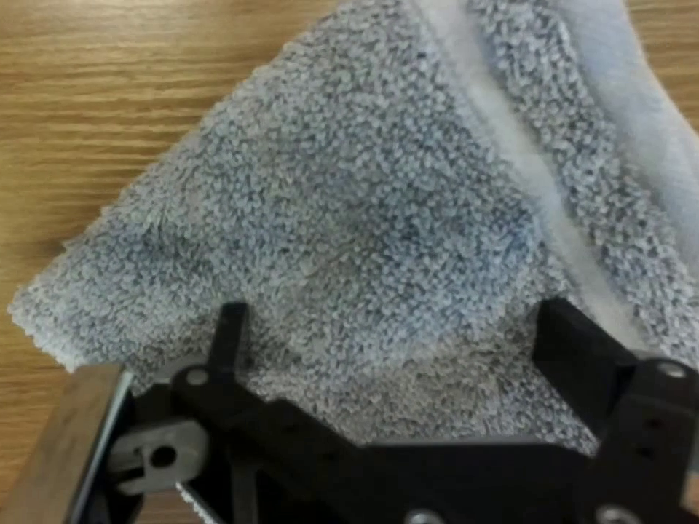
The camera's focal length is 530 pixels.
the cloth @ (334, 183) camera range: 14.8 centimeters.
pixel (162, 393) camera range: 11.5 centimeters.
pixel (678, 444) camera range: 9.0 centimeters.
pixel (407, 352) camera range: 16.4 centimeters.
pixel (111, 276) camera range: 14.7 centimeters.
pixel (25, 501) camera range: 7.8 centimeters.
